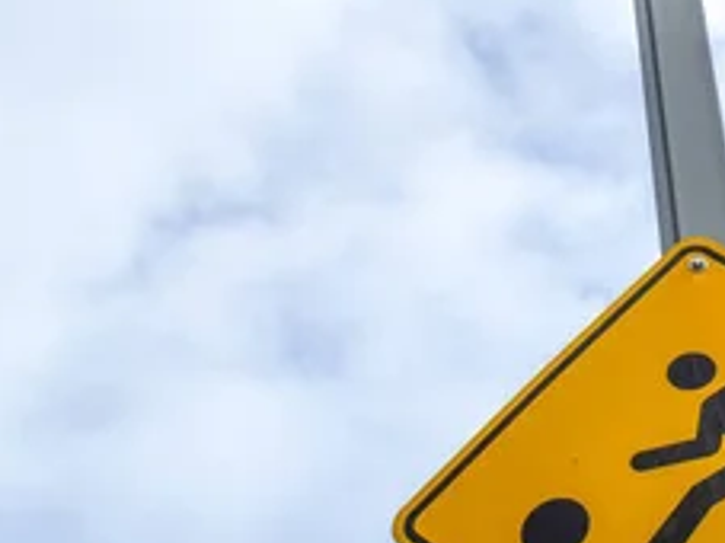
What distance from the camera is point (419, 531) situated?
88.1 inches

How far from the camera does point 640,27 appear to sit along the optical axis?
9.88 ft

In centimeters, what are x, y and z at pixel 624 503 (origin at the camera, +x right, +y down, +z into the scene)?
(40, 36, 213)

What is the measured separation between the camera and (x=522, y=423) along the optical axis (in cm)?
233

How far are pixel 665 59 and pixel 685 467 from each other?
99 centimetres

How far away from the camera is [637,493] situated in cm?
213

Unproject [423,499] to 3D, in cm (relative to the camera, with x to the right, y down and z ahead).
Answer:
(10, 37, 228)

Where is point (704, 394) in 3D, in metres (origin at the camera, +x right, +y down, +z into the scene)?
(0.56, 0.21, 2.27)

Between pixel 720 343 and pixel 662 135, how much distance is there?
521 mm

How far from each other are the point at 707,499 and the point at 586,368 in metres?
0.37

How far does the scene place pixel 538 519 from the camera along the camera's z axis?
7.12 ft

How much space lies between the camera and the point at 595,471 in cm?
220

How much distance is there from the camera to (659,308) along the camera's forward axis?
2.40m

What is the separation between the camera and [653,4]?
291cm

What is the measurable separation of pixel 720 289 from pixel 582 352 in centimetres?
27

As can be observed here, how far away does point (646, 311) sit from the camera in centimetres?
242
